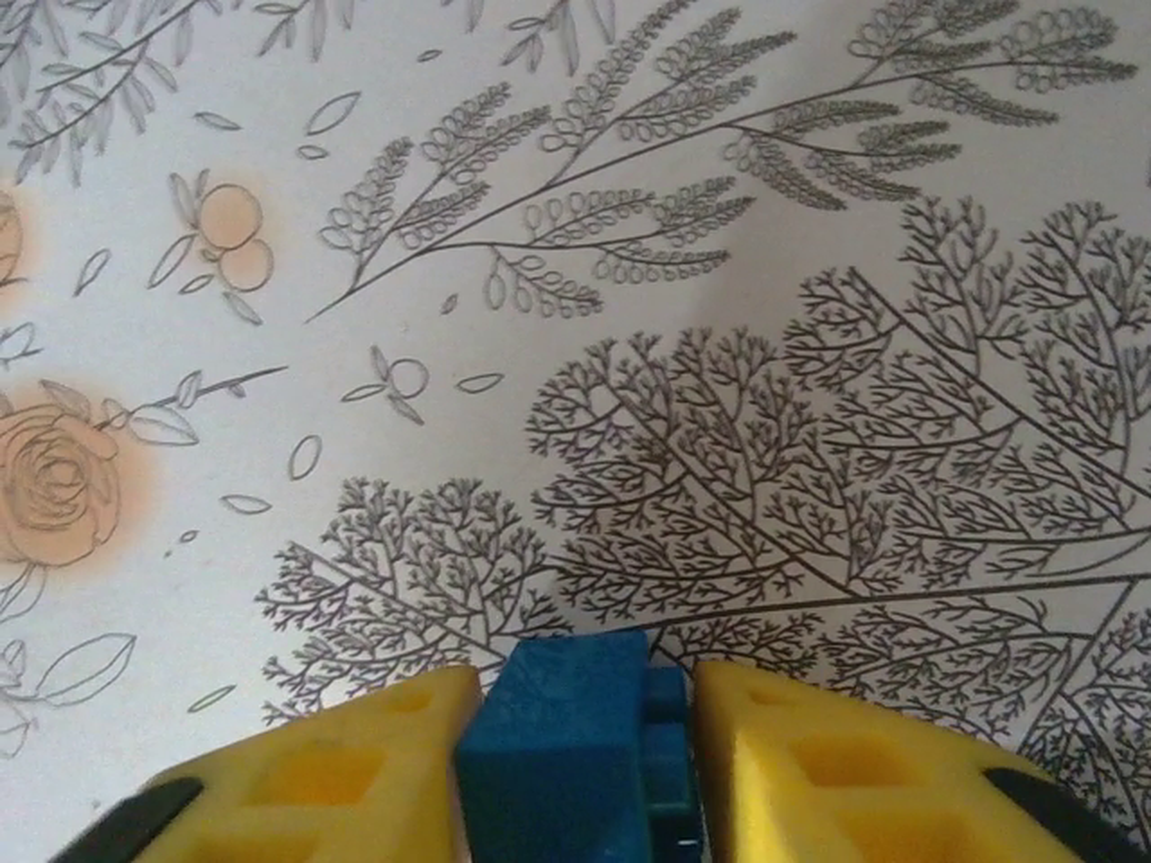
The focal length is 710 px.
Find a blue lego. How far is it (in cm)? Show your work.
Location: (558, 747)
Edge pixels: (456, 762), (688, 742)
Apparent size = √((688 - 456)² + (762 - 742)²) = 233 px
True size ≈ 2.5 cm
Distance = focal length × true size / apparent size = 710 × 2.5 / 233 = 7.6 cm
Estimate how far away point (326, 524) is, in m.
0.106
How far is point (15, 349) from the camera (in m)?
0.111
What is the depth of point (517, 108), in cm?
9.7
